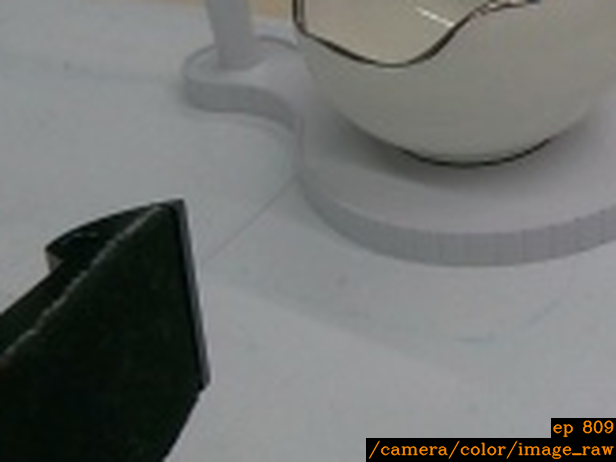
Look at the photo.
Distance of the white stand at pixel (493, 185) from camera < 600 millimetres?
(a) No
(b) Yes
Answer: b
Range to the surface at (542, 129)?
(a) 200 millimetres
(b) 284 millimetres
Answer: b
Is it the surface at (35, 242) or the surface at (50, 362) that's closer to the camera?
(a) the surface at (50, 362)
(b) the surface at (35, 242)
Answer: a
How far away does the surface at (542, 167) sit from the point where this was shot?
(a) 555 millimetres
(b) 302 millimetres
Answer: b
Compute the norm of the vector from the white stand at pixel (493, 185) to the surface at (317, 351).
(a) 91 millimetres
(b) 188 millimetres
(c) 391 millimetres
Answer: a
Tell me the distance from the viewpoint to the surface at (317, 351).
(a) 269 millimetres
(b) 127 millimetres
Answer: a
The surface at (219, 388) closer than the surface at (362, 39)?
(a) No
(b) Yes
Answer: b
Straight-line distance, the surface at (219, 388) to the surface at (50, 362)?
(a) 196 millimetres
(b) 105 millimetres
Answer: a
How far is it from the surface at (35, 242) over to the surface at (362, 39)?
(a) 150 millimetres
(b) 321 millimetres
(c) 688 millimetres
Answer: a
